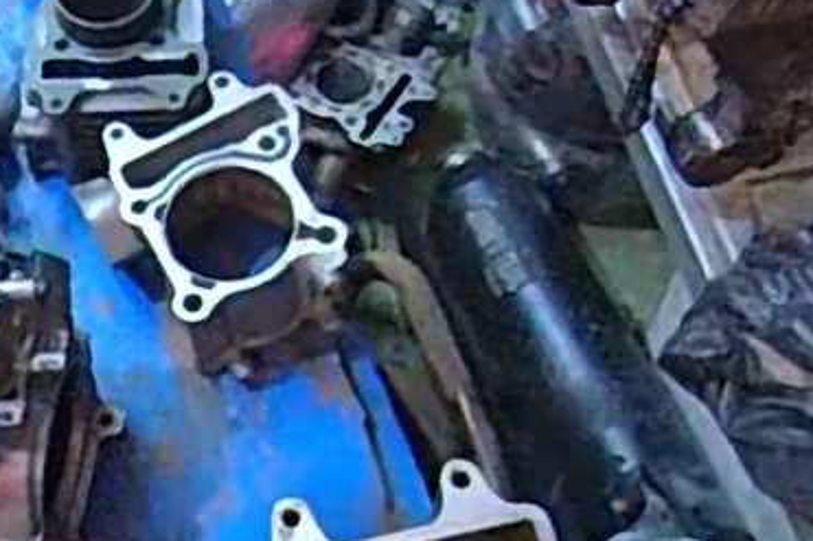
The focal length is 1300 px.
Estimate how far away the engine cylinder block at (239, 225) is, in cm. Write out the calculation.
Edge pixels: (126, 124), (252, 379)
Actual span: about 15.1 cm
Span in the image = sqrt((252 - 126)^2 + (379 - 124)^2) = 284 px
Depth = focal length * actual span / span in the image = 1300 * 15.1 / 284 = 69.1 cm
